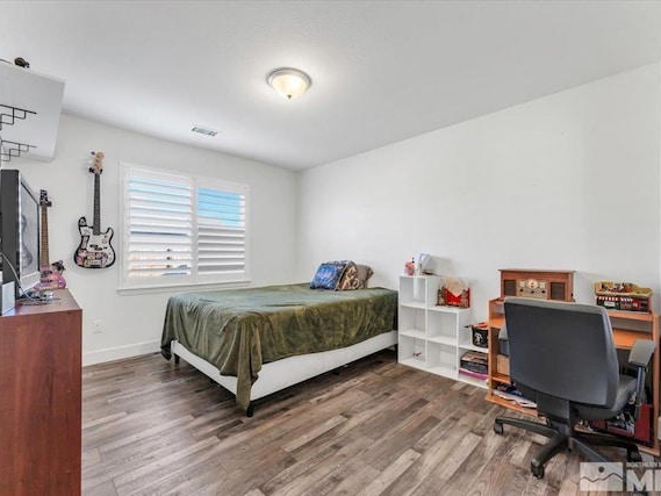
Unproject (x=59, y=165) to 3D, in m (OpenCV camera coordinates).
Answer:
(-2.72, -0.83, 3.13)

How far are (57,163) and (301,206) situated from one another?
3.07 meters

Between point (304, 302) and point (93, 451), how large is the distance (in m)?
1.73

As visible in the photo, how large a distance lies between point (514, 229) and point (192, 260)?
3665 millimetres

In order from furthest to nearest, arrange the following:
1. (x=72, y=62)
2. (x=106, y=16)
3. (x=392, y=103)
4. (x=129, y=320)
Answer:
(x=129, y=320), (x=392, y=103), (x=72, y=62), (x=106, y=16)

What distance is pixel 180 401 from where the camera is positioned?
2512 millimetres

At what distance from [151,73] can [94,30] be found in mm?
458

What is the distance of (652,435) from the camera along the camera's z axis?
1.92 meters

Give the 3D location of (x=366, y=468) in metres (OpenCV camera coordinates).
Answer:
(0.20, 1.25, 1.77)

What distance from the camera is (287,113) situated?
306cm

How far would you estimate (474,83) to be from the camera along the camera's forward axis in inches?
99.5

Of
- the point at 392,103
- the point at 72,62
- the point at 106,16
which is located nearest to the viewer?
the point at 106,16

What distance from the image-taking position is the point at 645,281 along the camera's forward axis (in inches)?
90.0

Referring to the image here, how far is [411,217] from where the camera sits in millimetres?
3696

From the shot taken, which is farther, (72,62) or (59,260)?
(59,260)

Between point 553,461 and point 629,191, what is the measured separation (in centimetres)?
199

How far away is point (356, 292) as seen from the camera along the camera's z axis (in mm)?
3635

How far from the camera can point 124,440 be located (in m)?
1.99

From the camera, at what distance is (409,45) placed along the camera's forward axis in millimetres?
2083

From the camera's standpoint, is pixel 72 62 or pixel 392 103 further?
pixel 392 103

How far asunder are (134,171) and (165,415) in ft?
8.70

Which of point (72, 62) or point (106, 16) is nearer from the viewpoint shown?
point (106, 16)

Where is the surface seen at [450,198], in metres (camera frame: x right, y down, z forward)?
(1.29, -0.54, 3.37)
